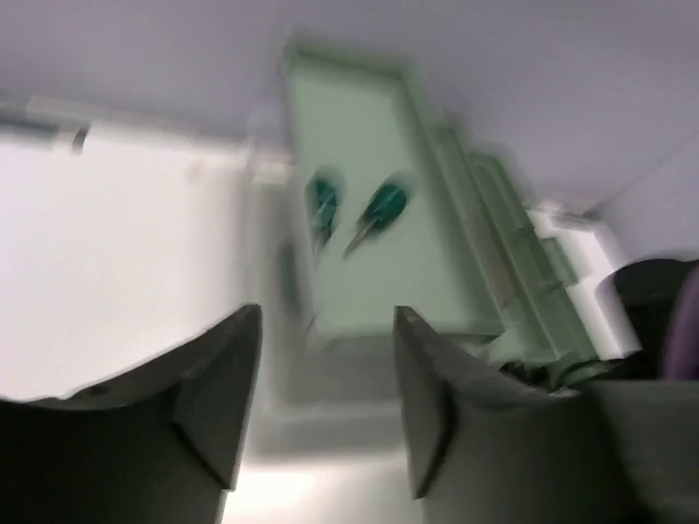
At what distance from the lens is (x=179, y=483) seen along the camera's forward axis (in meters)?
0.076

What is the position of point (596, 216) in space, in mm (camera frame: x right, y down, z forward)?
(588, -114, 978)

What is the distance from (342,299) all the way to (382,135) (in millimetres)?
242

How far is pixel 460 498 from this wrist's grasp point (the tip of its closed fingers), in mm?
85

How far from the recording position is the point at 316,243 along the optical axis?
375 millimetres

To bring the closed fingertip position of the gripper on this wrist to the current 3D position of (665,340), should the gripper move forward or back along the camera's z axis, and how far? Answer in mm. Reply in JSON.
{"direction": "forward", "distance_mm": 114}

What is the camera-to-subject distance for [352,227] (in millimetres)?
413

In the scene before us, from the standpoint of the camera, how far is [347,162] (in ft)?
1.529

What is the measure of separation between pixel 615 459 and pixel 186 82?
0.683m

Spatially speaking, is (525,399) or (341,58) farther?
(341,58)

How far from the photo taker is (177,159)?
26.05 inches

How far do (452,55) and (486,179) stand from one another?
0.230m

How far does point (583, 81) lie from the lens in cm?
67.4

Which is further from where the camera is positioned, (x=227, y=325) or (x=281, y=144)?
(x=281, y=144)

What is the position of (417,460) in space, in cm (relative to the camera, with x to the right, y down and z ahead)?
(1.8, 4.6, 10.1)

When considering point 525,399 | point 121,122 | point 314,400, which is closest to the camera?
point 525,399

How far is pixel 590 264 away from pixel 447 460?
0.922 m

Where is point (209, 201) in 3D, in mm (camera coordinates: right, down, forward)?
(-196, -96, 635)

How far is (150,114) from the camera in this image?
648 millimetres

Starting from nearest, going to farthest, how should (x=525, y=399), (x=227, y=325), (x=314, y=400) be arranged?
(x=525, y=399)
(x=227, y=325)
(x=314, y=400)

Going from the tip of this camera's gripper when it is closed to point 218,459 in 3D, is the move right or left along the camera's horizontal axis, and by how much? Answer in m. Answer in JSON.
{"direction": "left", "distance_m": 0.023}

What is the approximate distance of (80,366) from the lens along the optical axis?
45.3 centimetres

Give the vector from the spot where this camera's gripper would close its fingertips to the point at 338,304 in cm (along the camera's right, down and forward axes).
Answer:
(0.3, 1.5, 21.2)

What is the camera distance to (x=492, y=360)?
43.6 centimetres

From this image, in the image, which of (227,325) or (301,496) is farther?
(301,496)

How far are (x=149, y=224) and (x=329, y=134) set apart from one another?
0.281 m

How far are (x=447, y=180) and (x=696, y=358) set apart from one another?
0.877ft
